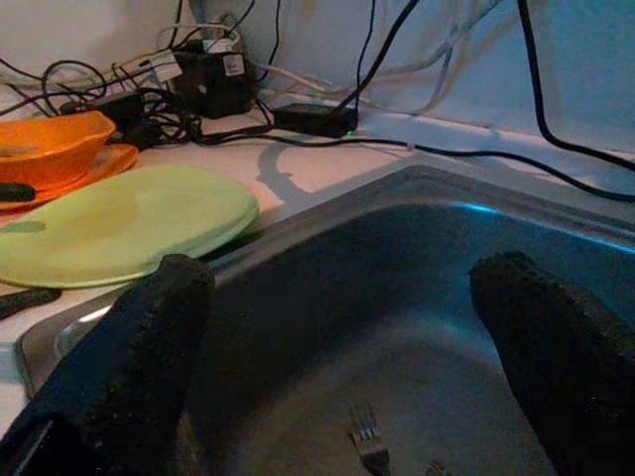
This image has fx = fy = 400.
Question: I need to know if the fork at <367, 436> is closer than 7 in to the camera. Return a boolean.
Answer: False

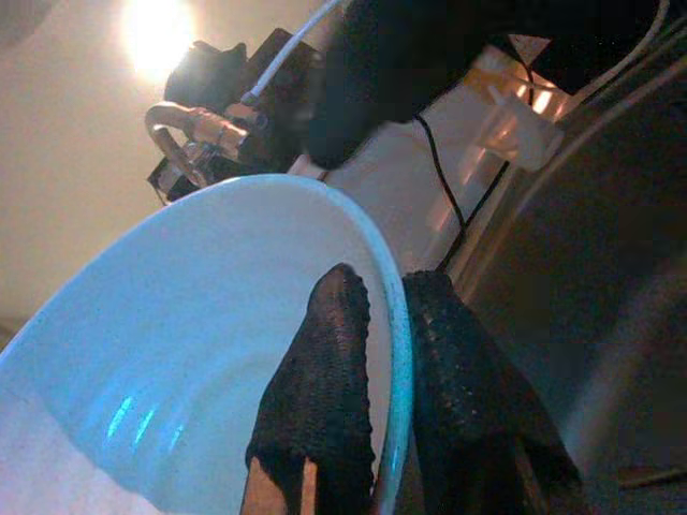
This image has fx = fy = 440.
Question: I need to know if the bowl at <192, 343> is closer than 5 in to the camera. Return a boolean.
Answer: False

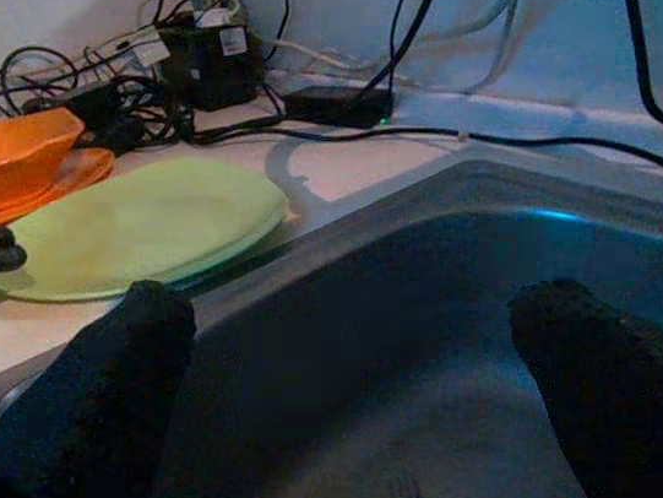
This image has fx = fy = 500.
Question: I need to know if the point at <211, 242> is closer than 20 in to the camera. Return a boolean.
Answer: True

